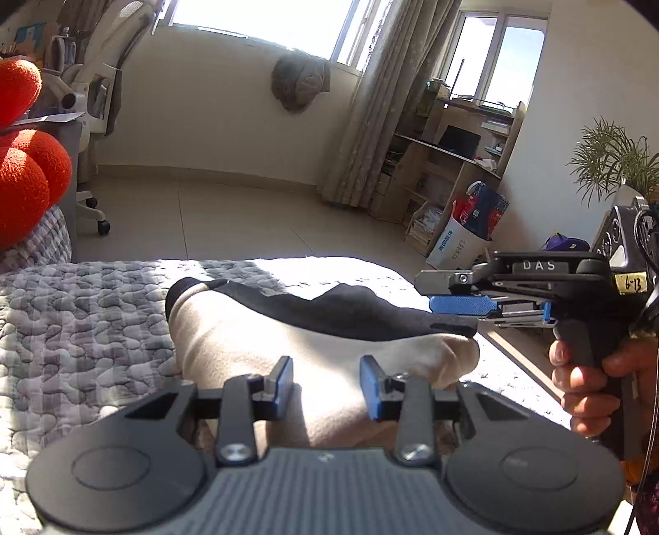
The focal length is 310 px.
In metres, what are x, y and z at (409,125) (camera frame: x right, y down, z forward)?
(0.705, -1.373, 2.244)

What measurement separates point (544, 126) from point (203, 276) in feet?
6.848

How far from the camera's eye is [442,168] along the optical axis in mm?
2072

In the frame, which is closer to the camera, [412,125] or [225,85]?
[225,85]

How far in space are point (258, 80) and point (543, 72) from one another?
6.471 feet

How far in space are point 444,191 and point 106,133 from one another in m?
2.113

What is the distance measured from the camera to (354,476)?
5.2 cm

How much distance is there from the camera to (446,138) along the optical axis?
2.145 metres

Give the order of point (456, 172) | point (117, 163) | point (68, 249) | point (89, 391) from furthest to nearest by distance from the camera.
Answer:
point (456, 172) > point (117, 163) > point (68, 249) > point (89, 391)

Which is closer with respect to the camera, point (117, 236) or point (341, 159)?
point (117, 236)

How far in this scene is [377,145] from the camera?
212.2 centimetres

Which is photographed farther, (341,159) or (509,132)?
(341,159)

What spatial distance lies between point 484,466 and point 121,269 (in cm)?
35.3

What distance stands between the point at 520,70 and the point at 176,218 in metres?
2.537

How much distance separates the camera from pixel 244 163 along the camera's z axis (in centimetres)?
201.4

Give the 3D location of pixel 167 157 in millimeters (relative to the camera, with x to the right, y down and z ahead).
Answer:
(-1057, -886, 1738)

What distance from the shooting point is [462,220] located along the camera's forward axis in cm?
165.0

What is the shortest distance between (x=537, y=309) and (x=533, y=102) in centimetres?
208.7

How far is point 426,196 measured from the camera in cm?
222.3

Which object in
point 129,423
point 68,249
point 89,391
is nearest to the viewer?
point 129,423

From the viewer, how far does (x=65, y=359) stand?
0.168m

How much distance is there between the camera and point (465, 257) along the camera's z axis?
171.2 centimetres

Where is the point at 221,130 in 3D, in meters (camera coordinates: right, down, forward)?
(-0.700, -1.080, 1.810)
